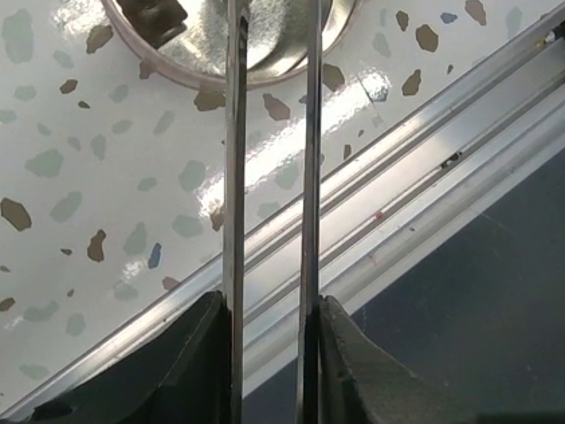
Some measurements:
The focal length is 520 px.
Q: Out of point (426, 252) and point (54, 303), which is closer in?
[A] point (426, 252)
[B] point (54, 303)
A: B
Q: what is distance between point (426, 252) and point (42, 401)
[A] 0.264 metres
[B] 0.147 metres
A: A
Q: Which is nearer in depth, point (42, 401) or point (126, 12)?
[A] point (42, 401)
[B] point (126, 12)
A: B
Q: I want to know how far point (184, 232) is from point (363, 128).
[A] 0.132 metres
[B] 0.240 metres
[C] 0.073 metres
A: A
